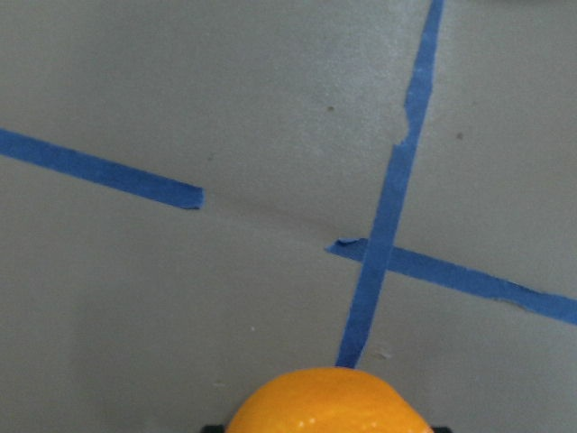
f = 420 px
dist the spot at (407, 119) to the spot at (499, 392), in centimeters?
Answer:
11.4 cm
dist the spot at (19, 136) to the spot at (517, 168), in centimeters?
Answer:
20.0 cm
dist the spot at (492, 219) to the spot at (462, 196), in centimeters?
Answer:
1.6 cm
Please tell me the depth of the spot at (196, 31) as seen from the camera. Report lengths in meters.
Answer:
0.170 m
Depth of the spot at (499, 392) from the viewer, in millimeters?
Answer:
162 mm
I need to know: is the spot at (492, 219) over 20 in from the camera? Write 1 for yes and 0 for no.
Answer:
0
